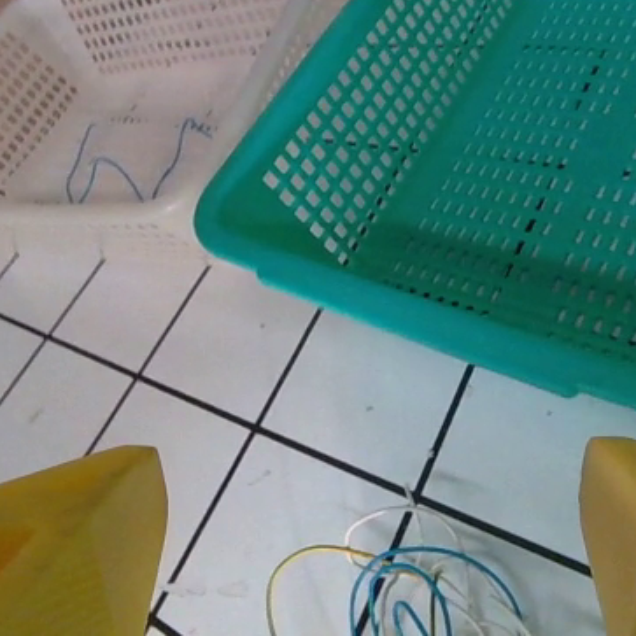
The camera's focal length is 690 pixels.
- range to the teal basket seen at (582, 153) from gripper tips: 33 cm
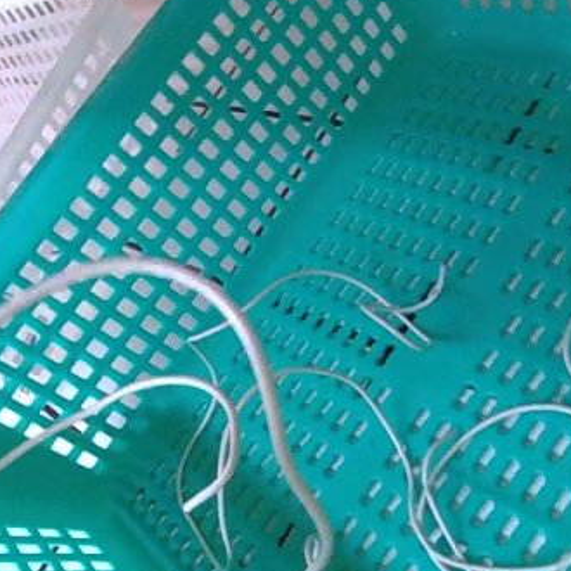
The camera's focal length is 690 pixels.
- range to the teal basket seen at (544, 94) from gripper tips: 25 cm
